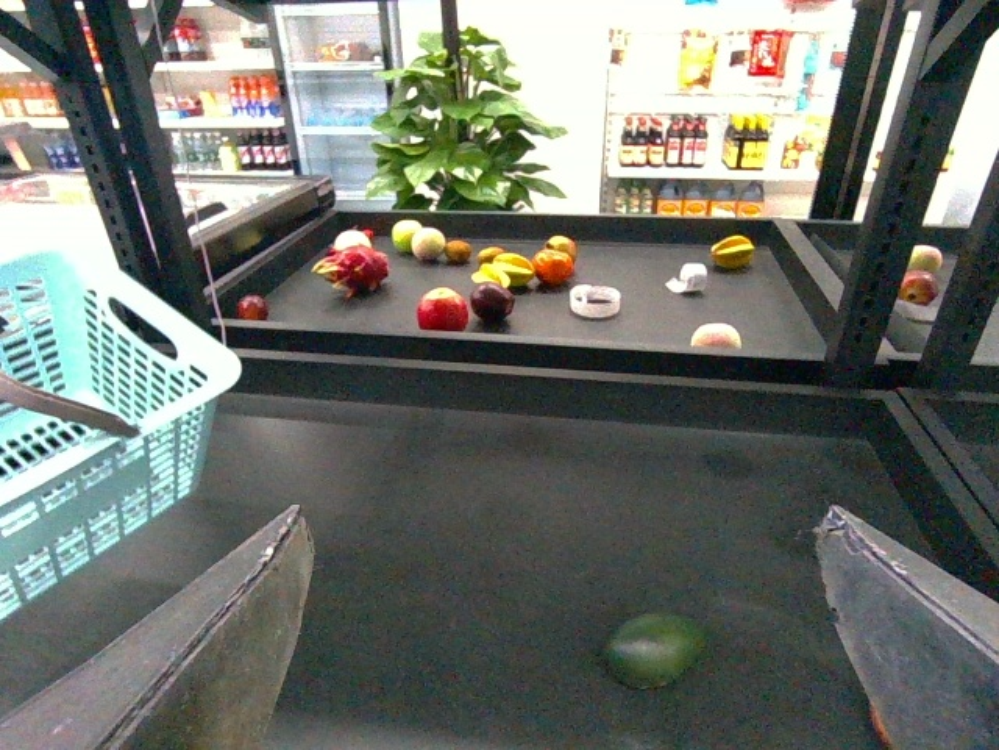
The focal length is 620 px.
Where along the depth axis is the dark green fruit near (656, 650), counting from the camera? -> Close to 53.0 centimetres.
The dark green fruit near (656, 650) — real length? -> 8.6 centimetres.
